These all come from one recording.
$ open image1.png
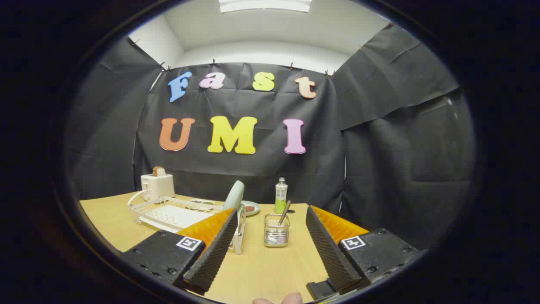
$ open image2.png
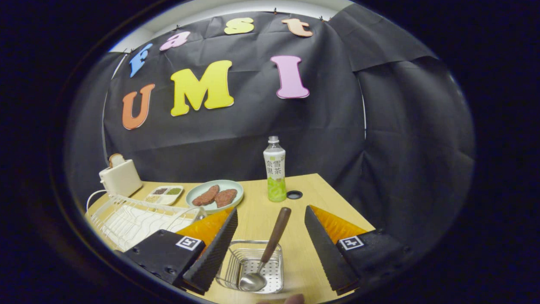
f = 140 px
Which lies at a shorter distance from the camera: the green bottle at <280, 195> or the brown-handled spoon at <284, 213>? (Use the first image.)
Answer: brown-handled spoon
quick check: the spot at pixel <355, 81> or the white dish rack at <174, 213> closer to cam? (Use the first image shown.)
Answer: white dish rack at <174, 213>
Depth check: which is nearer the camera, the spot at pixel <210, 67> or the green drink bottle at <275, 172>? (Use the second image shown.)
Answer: green drink bottle at <275, 172>
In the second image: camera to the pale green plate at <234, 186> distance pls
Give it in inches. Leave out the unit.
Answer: 19.0
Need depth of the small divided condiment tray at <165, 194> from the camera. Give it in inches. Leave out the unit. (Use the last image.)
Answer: 15.9
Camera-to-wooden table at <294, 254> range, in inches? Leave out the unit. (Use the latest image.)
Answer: 7.2
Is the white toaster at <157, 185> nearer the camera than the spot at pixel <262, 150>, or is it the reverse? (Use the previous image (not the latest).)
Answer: white toaster at <157, 185>
